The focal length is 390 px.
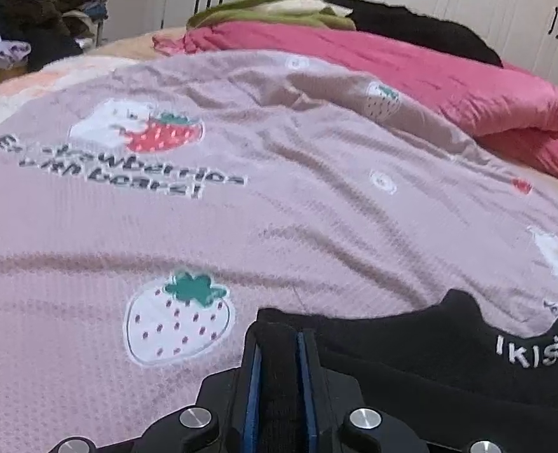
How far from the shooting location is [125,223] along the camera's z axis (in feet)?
0.892

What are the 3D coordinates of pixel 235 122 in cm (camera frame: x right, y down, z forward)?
(-5.2, -12.7, 46.3)

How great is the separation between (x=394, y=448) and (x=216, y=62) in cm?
57.6

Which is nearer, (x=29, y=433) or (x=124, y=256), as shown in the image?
(x=29, y=433)

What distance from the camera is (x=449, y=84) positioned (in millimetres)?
680

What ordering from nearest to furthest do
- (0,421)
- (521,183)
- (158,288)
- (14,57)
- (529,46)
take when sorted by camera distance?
(0,421)
(158,288)
(521,183)
(14,57)
(529,46)

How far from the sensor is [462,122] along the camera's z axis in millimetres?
663

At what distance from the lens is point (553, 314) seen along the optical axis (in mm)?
311

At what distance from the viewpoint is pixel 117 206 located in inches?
11.31

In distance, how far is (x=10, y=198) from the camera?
0.259 metres

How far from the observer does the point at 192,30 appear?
935 millimetres

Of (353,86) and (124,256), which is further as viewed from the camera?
(353,86)

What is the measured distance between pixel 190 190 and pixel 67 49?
1.423 metres

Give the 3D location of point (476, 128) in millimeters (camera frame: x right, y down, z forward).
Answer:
(389, -198, 688)

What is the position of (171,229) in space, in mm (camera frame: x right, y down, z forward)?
(-78, 2, 278)

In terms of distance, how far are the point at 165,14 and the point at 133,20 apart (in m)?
0.302

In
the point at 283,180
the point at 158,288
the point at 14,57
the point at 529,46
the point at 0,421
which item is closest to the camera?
the point at 0,421

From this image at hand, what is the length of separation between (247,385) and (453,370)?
7.40 inches

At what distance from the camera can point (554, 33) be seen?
1.959 metres

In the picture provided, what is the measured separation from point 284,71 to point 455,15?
2.223 metres

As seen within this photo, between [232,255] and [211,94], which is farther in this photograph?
[211,94]

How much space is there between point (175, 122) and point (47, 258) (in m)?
0.262

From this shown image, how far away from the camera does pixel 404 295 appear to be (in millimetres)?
279
